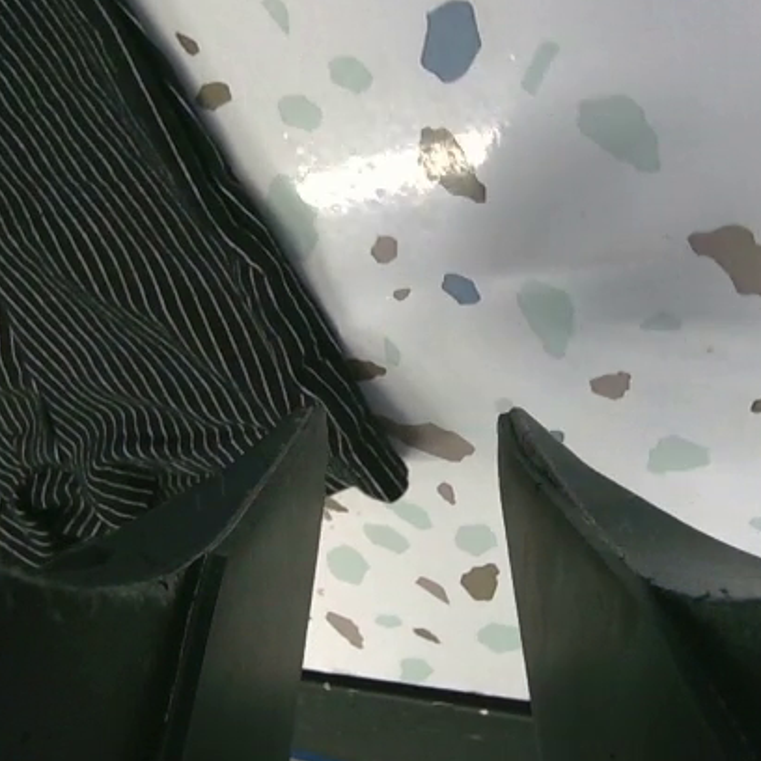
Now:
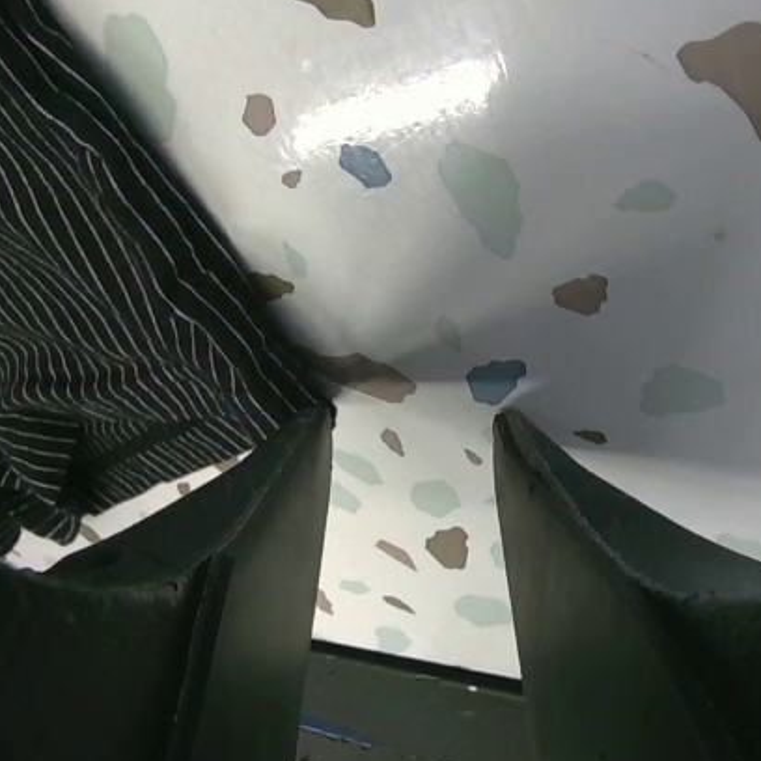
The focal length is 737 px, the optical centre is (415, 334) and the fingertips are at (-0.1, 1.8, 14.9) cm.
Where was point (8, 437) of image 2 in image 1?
[101, 487]
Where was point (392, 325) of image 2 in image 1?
[462, 401]
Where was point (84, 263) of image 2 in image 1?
[213, 347]
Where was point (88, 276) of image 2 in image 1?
[215, 357]
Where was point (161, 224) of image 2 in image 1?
[298, 324]
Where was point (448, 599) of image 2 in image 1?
[473, 628]
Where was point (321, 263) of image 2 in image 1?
[412, 354]
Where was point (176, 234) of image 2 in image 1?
[307, 331]
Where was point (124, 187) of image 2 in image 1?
[277, 296]
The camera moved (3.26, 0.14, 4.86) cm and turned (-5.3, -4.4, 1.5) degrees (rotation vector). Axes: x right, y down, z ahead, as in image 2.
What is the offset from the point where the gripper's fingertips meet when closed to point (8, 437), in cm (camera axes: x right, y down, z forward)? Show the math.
Match in image 1: (101, 487)
Lens distortion: small
Corrected for the turn = (101, 487) rotated by (5.3, 4.4, -1.5) degrees = (173, 421)
Shift in x = 173 - 8 = 165 px
Pixels from centre = 173 - 415 = -242 px
Depth = (focal length · move right - pixels from centre · move ahead) / shift = (737 · 3.26 - (-242) · 4.86) / 165 = (2402.62 - (-1176.12)) / 165 = 3578.74 / 165 = 21.7 cm
Right of the camera = (x - centre x) · depth / focal length = (8 - 415) · 21.7 / 737 = -12.0 cm
Down from the camera = (y - centre y) · depth / focal length = (437 - 334) · 21.7 / 737 = 3.0 cm
From the fingertips = (right, down, depth) - fingertips = (-12.0, 3.0, 21.7) - (-0.1, 1.8, 14.9) = (-11.9, 1.2, 6.8) cm
Between the fingers? no
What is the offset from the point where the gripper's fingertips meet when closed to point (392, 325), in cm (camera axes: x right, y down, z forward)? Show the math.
Match in image 1: (462, 401)
Lens distortion: small
Corrected for the turn = (462, 401) rotated by (5.3, 4.4, -1.5) degrees = (520, 331)
Shift in x = 520 - 392 = 128 px
Pixels from centre = 520 - 415 = 105 px
Depth = (focal length · move right - pixels from centre · move ahead) / shift = (737 · 3.26 - 105 · 4.86) / 128 = (2402.62 - 510.3) / 128 = 1892.32 / 128 = 14.8 cm
Right of the camera = (x - centre x) · depth / focal length = (392 - 415) · 14.8 / 737 = -0.5 cm
Down from the camera = (y - centre y) · depth / focal length = (325 - 334) · 14.8 / 737 = -0.2 cm
From the fingertips = (right, down, depth) - fingertips = (-0.5, -0.2, 14.8) - (-0.1, 1.8, 14.9) = (-0.4, -2.0, -0.1) cm
Between the fingers? maybe
